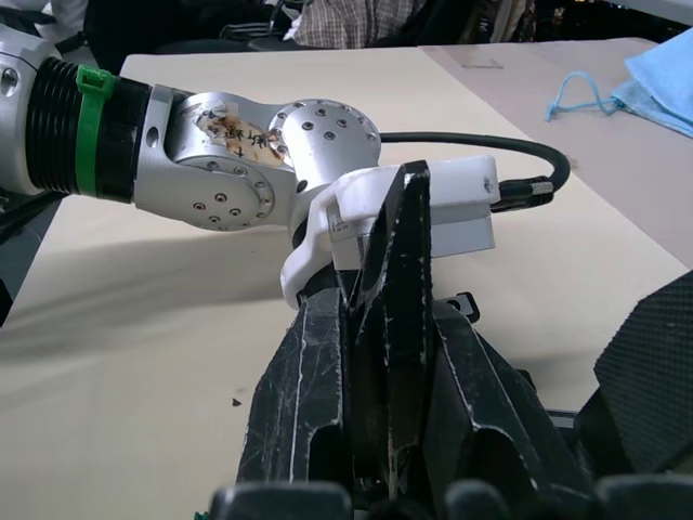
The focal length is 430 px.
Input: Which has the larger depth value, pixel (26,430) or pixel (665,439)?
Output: Pixel (26,430) is further.
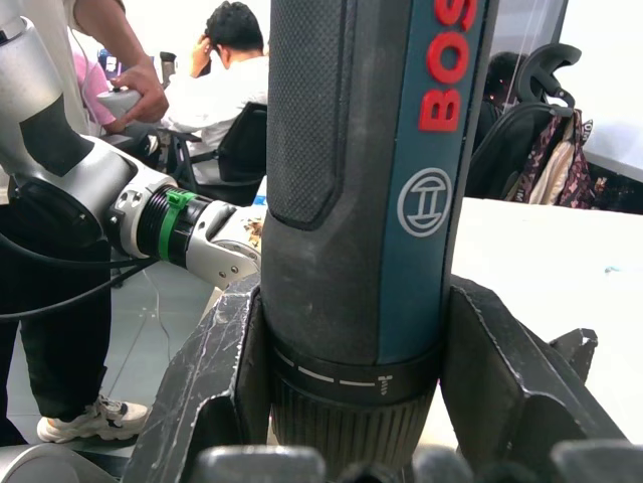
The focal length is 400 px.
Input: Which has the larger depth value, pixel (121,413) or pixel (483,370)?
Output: Pixel (121,413) is further.
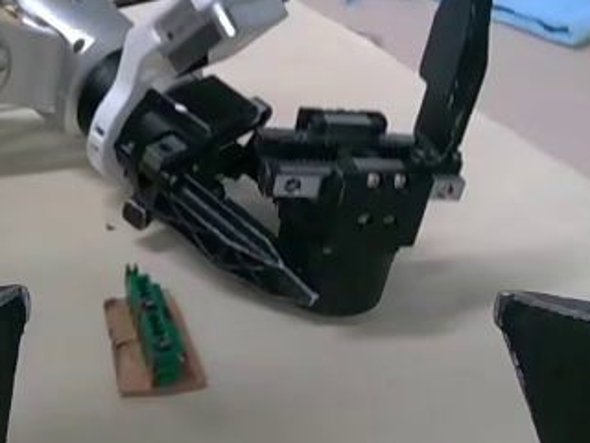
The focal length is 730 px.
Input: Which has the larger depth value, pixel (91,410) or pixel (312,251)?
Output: Pixel (312,251) is further.
